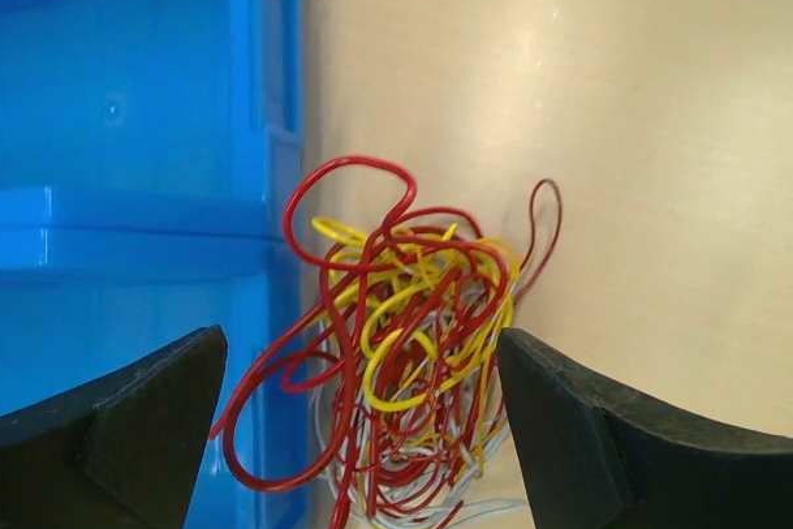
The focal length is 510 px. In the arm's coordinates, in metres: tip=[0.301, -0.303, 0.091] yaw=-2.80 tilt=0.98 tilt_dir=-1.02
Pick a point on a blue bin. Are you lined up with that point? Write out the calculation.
Blue bin: pixel (132, 87)
Spot straight below the gripper: (389, 331)
Gap right in the image ≈ -0.147 m
Gap up in the image ≈ 0.122 m
Image right, in the arm's axes = (cos(yaw), sin(yaw)) = (cos(-2.80), sin(-2.80)) = (-0.942, -0.335)
Image up, in the arm's axes = (-sin(yaw), cos(yaw)) = (0.335, -0.942)
Move = gap right * image right + gap up * image up = -0.147 * (-0.942, -0.335) + 0.122 * (0.335, -0.942) = (0.179, -0.066) m
Target = tip + move = (0.301, -0.303) + (0.179, -0.066) = (0.480, -0.369) m
Distance to move = sqrt(0.179^2 + (-0.066)^2) = 0.191 m
Lined up (within 0.02 m)? 0.191 >= 0.02, so no
